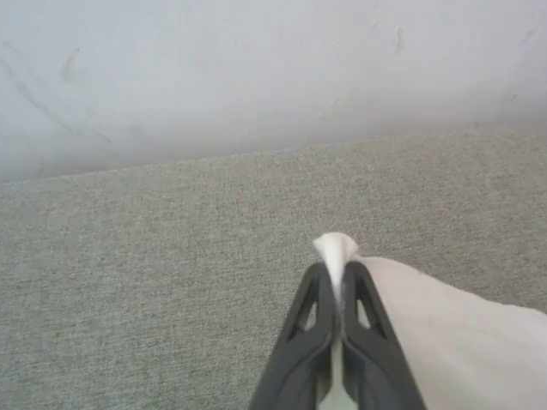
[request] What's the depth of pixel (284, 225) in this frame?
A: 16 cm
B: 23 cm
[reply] B
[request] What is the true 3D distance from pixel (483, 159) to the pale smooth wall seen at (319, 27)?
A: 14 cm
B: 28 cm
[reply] A
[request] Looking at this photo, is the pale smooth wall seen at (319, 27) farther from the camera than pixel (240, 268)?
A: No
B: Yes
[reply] B
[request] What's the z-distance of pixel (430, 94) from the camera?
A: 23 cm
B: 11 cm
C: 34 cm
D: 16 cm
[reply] C
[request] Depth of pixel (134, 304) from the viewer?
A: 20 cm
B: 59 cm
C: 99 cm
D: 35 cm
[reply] A
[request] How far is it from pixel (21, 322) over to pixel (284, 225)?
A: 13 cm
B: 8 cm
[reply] A
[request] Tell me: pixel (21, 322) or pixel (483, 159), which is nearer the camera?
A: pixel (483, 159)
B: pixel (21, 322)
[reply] B
